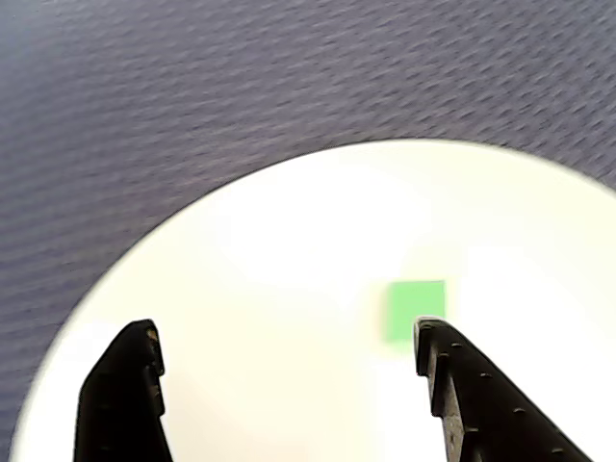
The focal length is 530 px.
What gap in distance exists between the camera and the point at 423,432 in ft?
0.582
